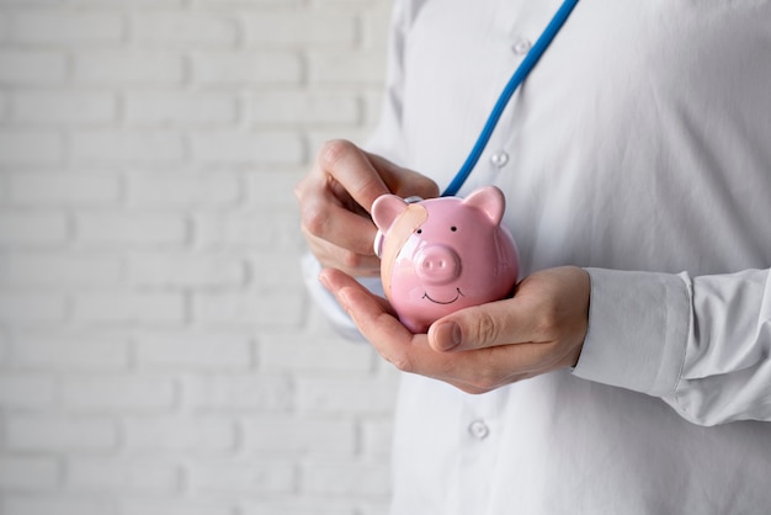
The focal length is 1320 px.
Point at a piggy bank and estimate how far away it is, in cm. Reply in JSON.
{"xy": [444, 254], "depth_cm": 81.1}
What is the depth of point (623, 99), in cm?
88.0
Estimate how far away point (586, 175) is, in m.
0.890
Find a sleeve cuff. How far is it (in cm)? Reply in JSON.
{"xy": [636, 330], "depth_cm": 82.3}
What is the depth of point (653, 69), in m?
0.870
